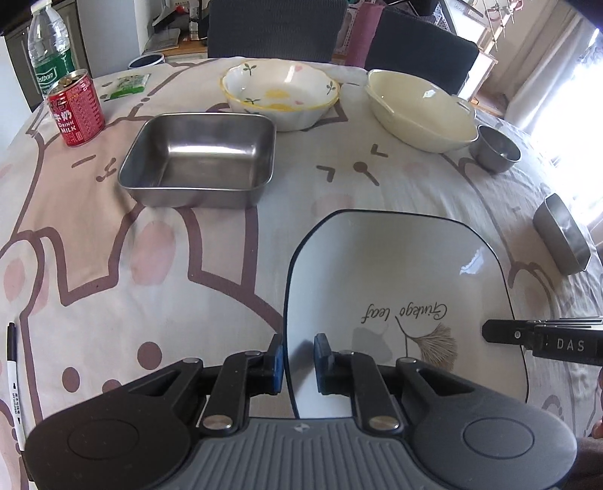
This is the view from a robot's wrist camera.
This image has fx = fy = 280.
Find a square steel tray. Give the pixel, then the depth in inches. (200,158), 11 in
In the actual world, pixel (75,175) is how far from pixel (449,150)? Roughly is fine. 19 in.
